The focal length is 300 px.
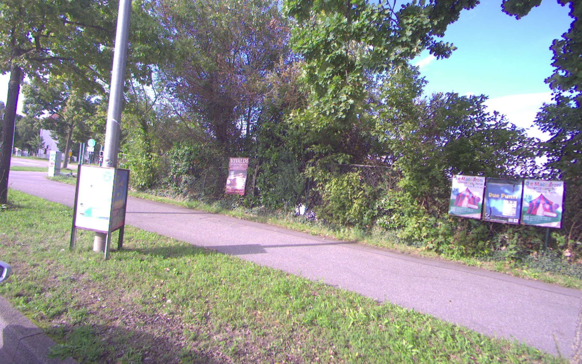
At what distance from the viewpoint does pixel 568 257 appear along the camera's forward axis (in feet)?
18.7

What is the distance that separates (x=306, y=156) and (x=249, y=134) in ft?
8.85

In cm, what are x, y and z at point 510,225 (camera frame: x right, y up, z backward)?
(467, -73, -640)

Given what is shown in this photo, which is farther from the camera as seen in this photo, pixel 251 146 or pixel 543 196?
pixel 251 146

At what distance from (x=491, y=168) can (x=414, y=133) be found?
1.75 m

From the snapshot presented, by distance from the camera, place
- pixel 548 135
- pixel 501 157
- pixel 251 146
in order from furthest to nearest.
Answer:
pixel 251 146 > pixel 548 135 > pixel 501 157

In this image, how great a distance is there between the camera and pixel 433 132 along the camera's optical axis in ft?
25.1

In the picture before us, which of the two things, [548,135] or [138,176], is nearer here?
[548,135]

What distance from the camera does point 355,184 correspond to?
7499 millimetres

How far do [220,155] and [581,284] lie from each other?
10070mm

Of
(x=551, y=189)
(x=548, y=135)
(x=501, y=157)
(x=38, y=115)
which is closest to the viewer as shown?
(x=551, y=189)

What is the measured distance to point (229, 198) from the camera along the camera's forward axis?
10.0m

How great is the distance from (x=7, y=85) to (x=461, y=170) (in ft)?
34.5

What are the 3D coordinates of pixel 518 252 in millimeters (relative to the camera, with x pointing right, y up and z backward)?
(4426, -1167, -5860)

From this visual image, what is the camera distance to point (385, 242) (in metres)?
7.06

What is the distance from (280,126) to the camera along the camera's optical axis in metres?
9.05

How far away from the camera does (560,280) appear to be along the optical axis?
5322 mm

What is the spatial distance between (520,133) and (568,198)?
1646mm

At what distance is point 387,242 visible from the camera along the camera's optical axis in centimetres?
704

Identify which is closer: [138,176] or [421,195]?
[421,195]

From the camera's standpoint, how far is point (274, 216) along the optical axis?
8.97 meters

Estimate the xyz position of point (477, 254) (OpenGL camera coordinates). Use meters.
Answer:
(3.81, -1.28, -6.16)

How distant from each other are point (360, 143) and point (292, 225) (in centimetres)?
414
